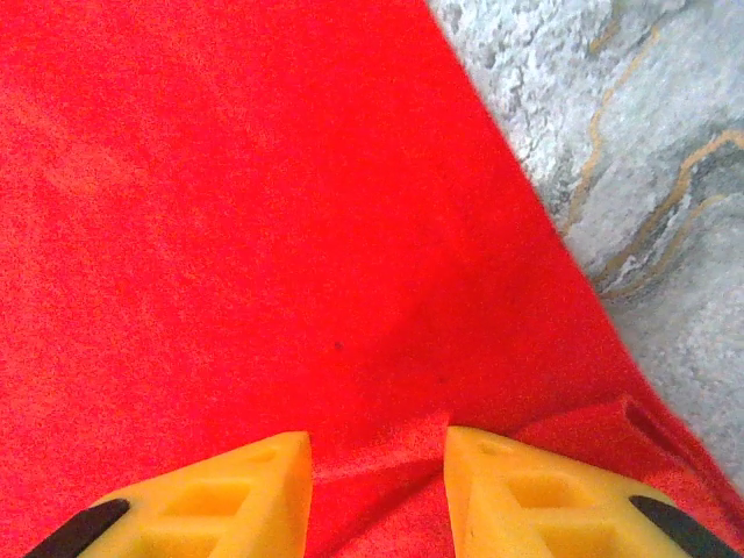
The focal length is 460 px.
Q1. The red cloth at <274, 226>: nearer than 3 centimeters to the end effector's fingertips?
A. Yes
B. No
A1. B

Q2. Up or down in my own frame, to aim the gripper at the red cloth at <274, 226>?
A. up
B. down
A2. A

